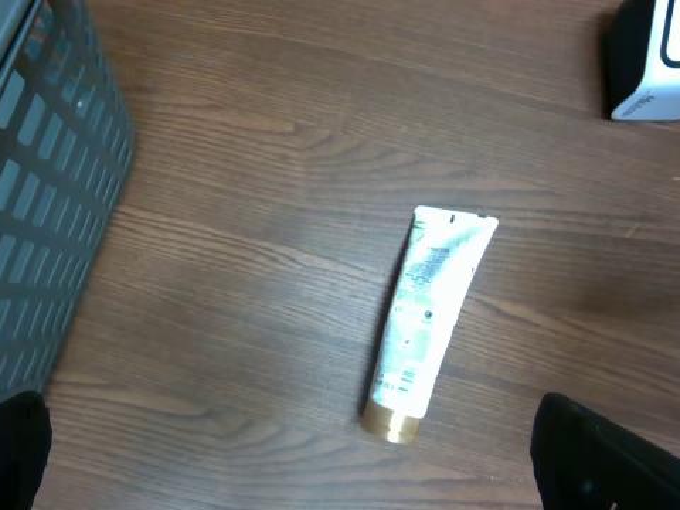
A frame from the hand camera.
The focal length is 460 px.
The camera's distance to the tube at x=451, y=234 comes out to 42.4 cm.
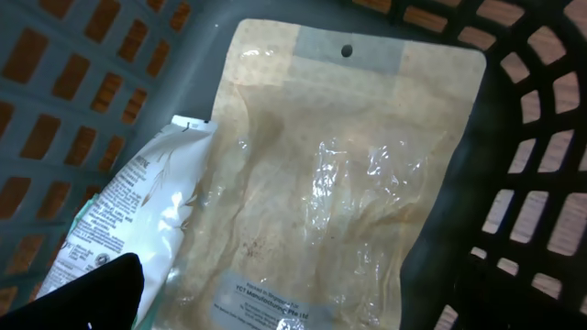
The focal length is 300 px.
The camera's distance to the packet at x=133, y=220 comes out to 17.3 cm.
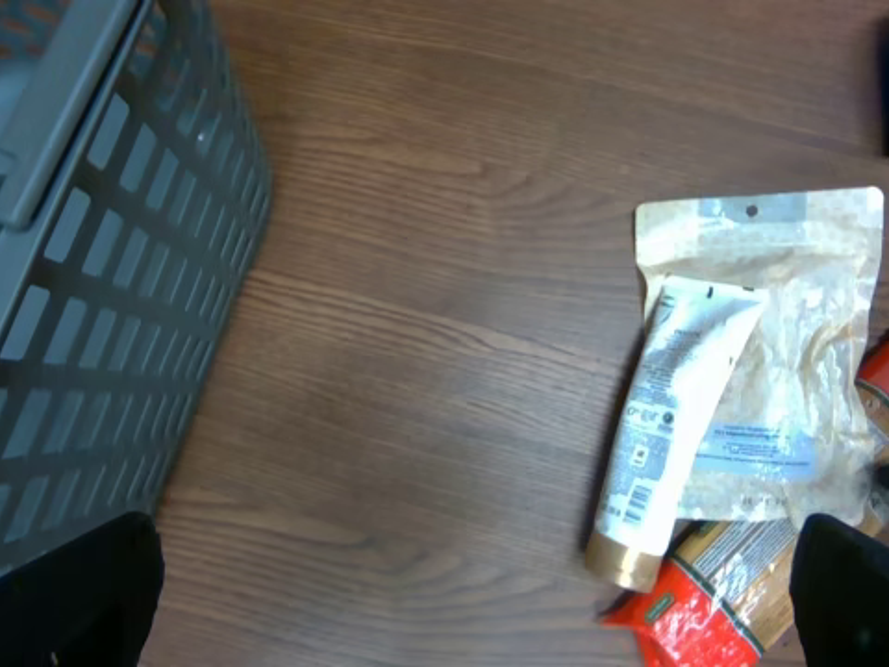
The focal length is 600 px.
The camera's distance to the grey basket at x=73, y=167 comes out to 18.5 cm.
